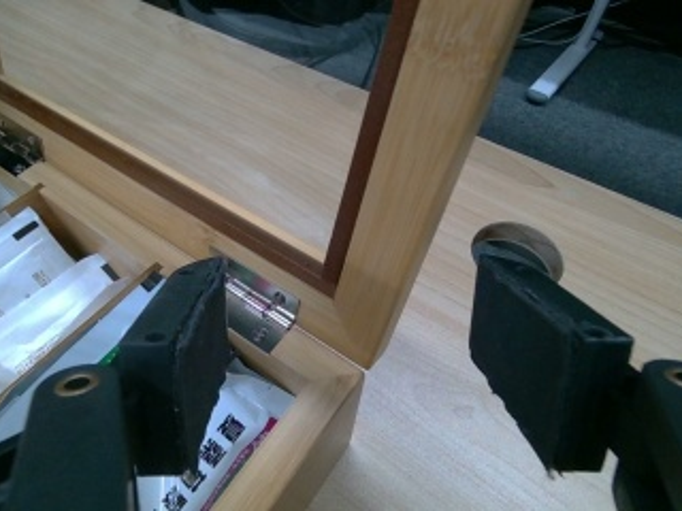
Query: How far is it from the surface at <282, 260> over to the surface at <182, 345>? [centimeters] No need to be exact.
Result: roughly 8 centimeters
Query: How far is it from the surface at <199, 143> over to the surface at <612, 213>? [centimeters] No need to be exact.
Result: roughly 27 centimeters
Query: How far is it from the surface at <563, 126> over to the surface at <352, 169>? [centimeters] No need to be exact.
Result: roughly 148 centimeters
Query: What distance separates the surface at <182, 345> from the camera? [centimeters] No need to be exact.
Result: roughly 7 centimeters
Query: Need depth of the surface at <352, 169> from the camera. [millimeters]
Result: roughly 115 millimeters
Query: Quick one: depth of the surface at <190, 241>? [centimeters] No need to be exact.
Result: roughly 16 centimeters
